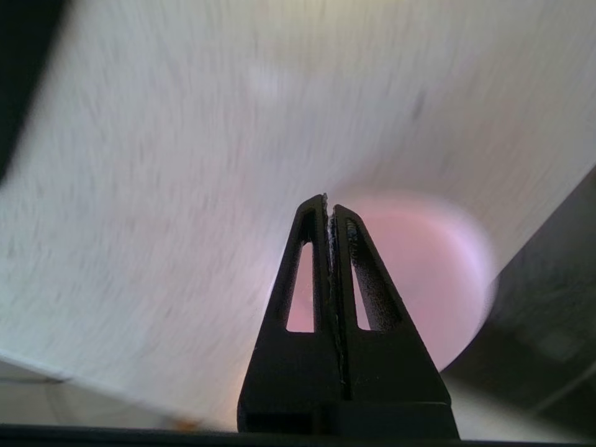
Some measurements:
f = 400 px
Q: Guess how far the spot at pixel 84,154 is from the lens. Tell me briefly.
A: Maybe 0.21 m.
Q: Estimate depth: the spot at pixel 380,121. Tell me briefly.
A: 0.23 m from the camera.
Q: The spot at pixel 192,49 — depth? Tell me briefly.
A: The camera is 0.20 m from the spot at pixel 192,49.
